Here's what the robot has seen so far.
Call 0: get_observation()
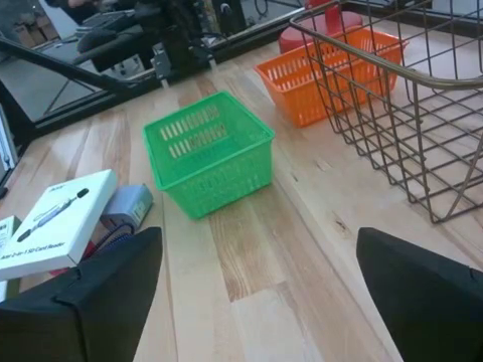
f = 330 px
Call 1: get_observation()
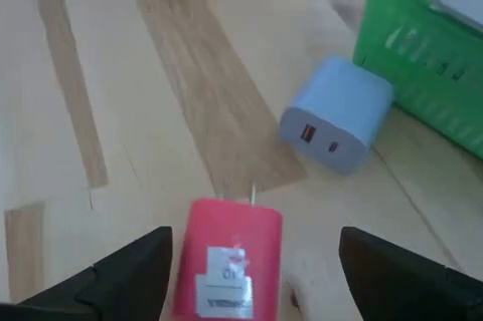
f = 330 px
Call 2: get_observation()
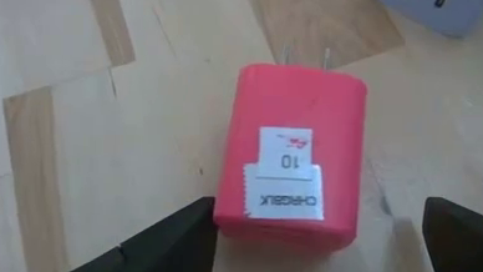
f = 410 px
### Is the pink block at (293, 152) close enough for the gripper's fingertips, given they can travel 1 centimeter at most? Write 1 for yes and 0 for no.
0

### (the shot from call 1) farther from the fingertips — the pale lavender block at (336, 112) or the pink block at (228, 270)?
the pale lavender block

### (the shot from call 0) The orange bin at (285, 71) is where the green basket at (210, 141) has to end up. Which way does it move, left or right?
right

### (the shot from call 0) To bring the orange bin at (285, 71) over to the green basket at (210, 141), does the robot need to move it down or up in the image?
down

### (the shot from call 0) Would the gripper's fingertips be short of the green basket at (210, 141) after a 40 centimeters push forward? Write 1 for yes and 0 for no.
0

